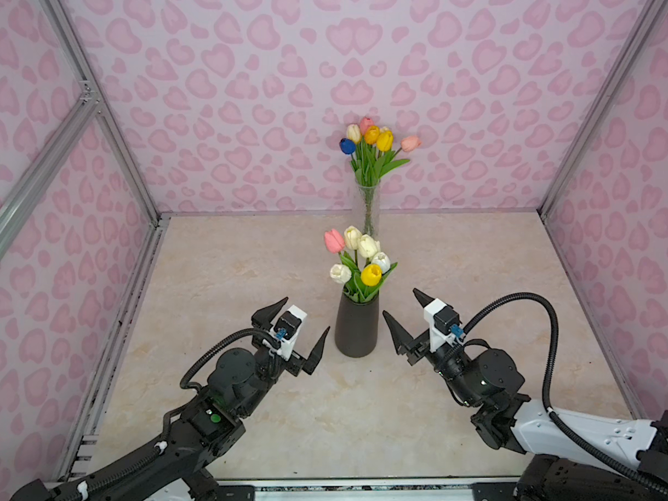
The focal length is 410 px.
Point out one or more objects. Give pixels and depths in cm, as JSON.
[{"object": "black cone vase", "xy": [356, 331], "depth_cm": 92.5}, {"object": "clear glass vase", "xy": [368, 191], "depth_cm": 103.8}, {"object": "yellow white tulip", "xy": [353, 132], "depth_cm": 96.4}, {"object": "deep pink tulip", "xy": [335, 241], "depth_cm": 76.1}]
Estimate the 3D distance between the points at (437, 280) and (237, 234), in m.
0.575
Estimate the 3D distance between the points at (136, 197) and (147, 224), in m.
0.104
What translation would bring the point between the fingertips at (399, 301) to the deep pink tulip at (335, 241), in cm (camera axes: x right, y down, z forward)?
-11.7, -10.9, 1.5
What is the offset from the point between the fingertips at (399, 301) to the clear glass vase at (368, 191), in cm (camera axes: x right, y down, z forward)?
-2.8, -24.1, 29.1
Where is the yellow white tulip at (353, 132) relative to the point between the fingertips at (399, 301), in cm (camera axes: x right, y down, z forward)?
-7.0, -36.9, 21.7
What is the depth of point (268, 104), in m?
0.999
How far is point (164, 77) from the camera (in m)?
0.940
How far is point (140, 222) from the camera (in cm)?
119.7
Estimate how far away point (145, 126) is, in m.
1.029
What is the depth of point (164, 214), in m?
1.253
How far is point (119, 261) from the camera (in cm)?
108.8
